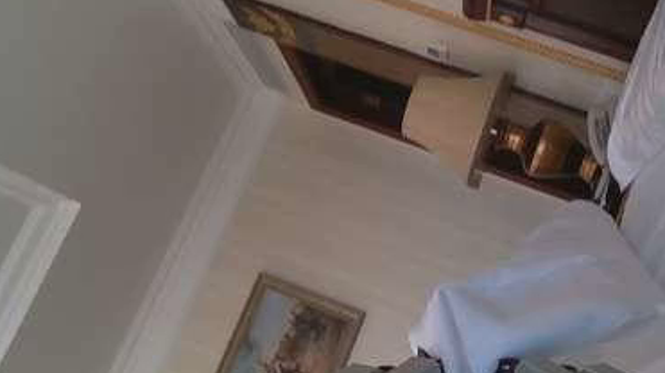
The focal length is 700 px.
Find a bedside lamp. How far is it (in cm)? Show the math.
Position in the image: (452, 119)
Edge pixels: (402, 127), (574, 134)
Span in the image = √((574 - 402)² + (134 - 127)²) = 172 px
Real span ≈ 60.9 cm
Distance = focal length × real span / span in the image = 700 × 60.9 / 172 = 247.8 cm
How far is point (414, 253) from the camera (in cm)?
367.8
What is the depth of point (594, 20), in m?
1.929
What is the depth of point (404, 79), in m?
2.920
